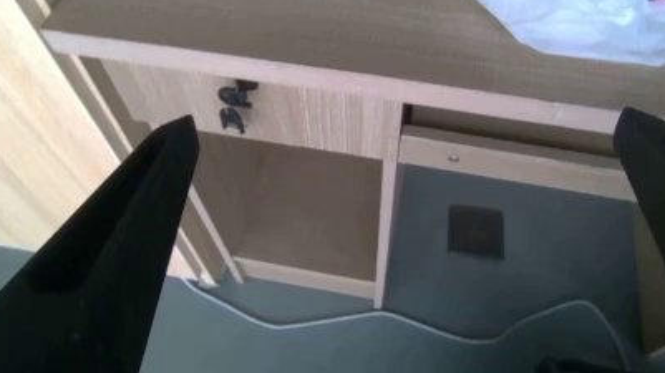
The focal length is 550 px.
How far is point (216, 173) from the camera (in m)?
0.836
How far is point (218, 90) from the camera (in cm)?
49.3
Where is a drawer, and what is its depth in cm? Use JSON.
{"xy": [322, 120], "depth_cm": 53.6}
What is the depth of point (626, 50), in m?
0.439
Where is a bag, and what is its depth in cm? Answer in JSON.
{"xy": [576, 12], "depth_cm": 41.5}
